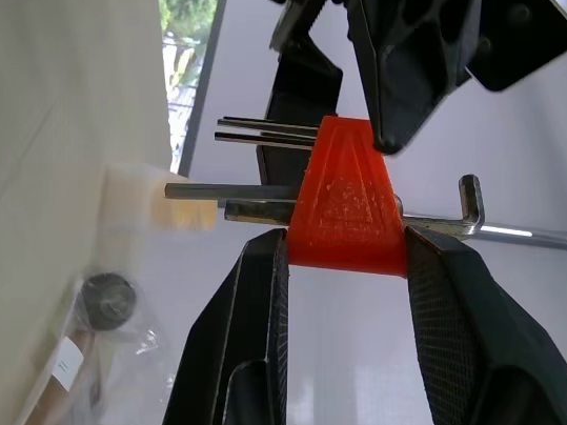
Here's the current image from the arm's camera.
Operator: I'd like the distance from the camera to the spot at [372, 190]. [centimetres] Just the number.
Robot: 10.5
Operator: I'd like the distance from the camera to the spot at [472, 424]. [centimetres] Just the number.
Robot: 6.4
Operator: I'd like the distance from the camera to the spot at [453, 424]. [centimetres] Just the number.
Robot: 6.7
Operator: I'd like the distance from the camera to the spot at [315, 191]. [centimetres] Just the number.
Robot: 10.7
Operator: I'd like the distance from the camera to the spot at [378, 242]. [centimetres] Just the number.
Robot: 9.5
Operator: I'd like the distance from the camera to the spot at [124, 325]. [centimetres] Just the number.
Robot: 41.9
